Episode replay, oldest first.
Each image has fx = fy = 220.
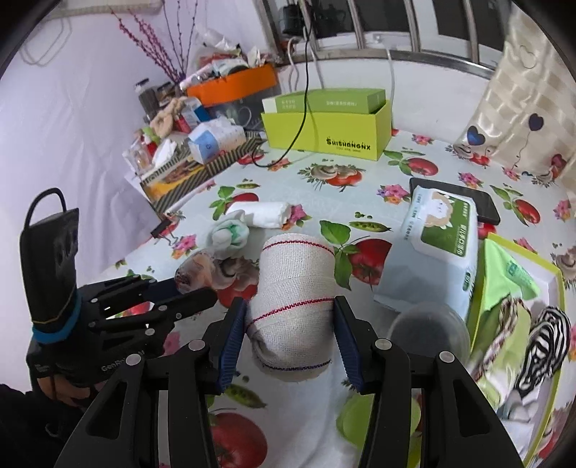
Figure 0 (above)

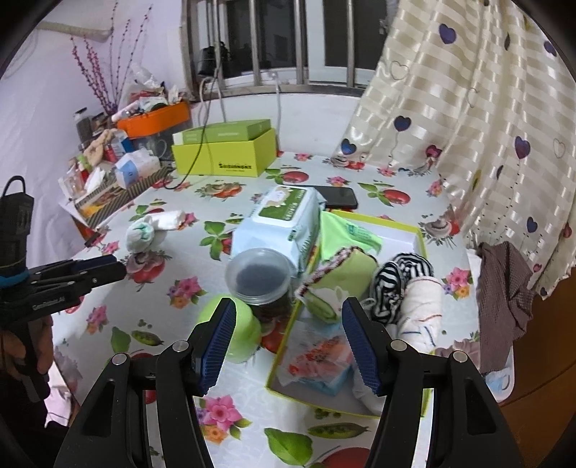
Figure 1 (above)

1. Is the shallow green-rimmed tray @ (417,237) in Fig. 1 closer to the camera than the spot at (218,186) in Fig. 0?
Yes
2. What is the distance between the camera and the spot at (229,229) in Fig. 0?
0.275 m
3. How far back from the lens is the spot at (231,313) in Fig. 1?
0.110 m
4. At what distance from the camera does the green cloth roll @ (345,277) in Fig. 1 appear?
0.232 m
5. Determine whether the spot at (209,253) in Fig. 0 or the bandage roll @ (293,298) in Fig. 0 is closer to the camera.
The bandage roll @ (293,298) in Fig. 0
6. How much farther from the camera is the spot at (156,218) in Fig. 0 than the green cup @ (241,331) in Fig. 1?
0.882 m
